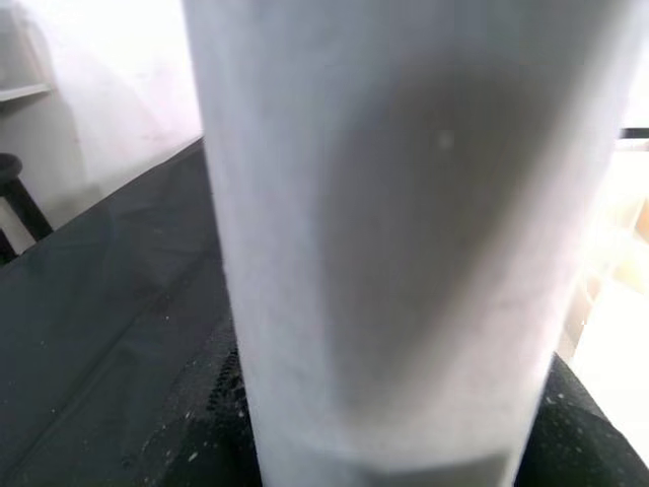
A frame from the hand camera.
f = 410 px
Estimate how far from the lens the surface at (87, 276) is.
30.5cm

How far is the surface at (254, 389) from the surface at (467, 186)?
4.1cm

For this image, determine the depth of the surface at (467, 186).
4.6cm

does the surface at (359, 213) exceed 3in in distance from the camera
no

